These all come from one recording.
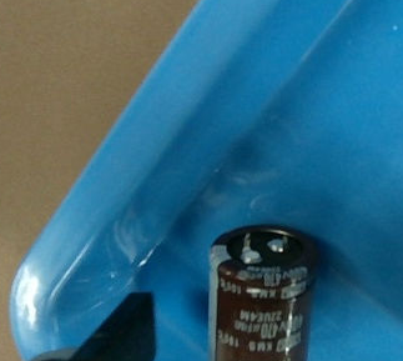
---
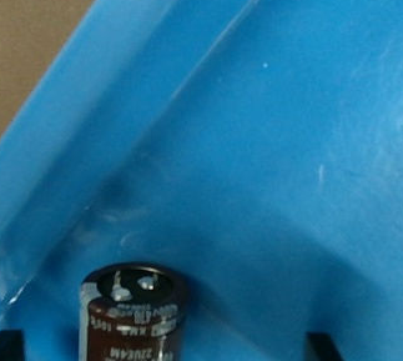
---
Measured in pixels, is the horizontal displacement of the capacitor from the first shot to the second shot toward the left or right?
Left

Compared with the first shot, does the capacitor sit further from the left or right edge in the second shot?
Right

